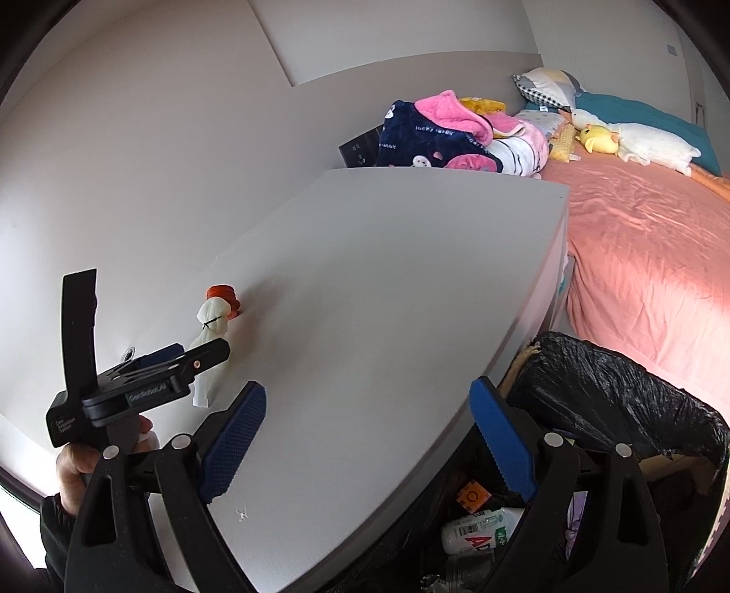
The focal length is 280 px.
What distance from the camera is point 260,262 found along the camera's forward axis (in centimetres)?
37.4

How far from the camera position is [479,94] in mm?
859

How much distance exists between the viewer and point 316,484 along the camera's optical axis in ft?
0.49

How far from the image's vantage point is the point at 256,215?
1.653 ft

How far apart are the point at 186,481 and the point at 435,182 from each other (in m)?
0.40

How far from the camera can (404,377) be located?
0.18 m

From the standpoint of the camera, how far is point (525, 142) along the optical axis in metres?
0.61

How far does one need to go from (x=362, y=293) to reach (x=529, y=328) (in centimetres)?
17.5

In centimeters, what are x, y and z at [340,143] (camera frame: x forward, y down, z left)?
(56.5, -37.8, 6.2)

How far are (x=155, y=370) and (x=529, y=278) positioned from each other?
279 mm

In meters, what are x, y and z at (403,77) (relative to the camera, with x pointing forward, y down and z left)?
(0.594, -0.656, -0.103)

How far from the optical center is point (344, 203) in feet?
1.33

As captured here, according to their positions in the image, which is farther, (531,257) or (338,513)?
(531,257)

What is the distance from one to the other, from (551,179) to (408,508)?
39.38 inches

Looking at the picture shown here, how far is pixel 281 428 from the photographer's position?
0.19m

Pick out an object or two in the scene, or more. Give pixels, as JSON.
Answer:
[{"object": "pink sheet", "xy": [647, 255]}, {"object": "white bottle", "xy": [479, 531]}, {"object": "black bag", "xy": [615, 392]}, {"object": "brush", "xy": [210, 332]}]

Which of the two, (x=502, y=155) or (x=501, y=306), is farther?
(x=502, y=155)

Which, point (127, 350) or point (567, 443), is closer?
point (567, 443)
